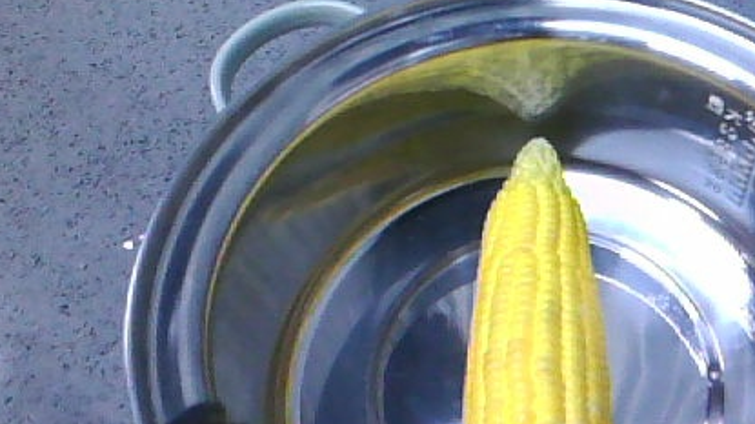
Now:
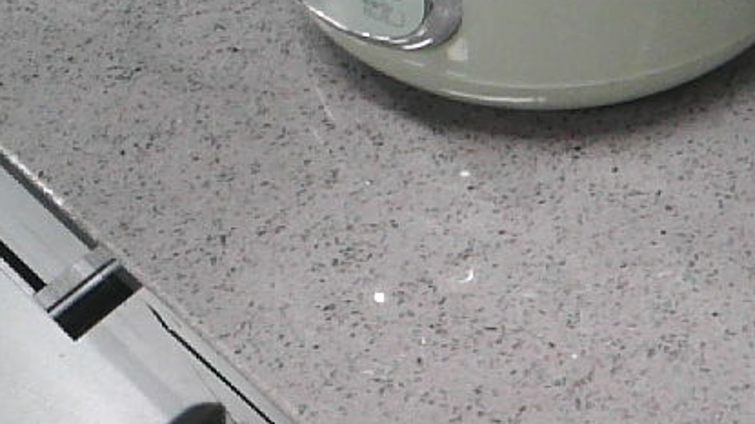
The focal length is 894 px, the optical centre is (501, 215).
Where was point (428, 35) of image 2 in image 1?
out of view
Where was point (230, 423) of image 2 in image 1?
on the gripper
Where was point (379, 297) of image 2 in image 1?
out of view
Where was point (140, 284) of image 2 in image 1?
out of view
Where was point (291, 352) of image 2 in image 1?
out of view
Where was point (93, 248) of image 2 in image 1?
out of view
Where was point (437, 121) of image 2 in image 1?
out of view
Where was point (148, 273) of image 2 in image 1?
out of view
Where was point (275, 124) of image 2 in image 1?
out of view
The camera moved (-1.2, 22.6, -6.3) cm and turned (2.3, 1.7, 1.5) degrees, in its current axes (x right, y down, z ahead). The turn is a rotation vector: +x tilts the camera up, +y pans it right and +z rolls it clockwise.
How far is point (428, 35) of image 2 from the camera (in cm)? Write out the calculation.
Same point in image 1: out of view, so can't triangulate
Estimated depth: about 30.9 cm
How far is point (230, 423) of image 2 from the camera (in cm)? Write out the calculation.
Same point in image 1: it moves with the camera, so can't triangulate
Estimated depth: about 10.8 cm
